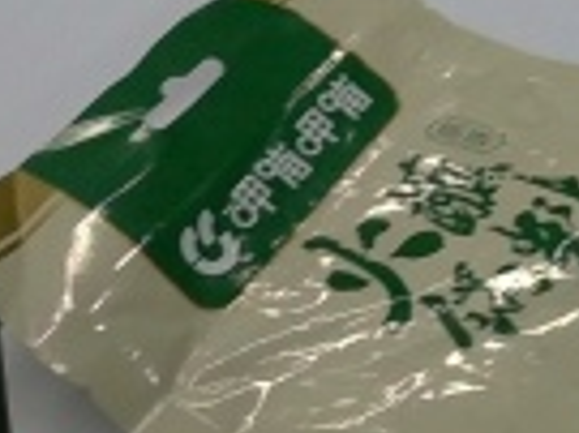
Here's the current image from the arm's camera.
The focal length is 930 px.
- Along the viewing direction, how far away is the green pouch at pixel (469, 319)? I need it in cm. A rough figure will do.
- 16 cm
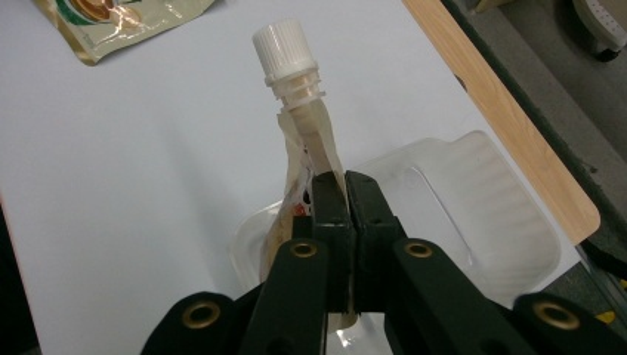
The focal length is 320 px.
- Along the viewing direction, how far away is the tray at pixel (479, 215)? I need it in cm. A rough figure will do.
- 31 cm
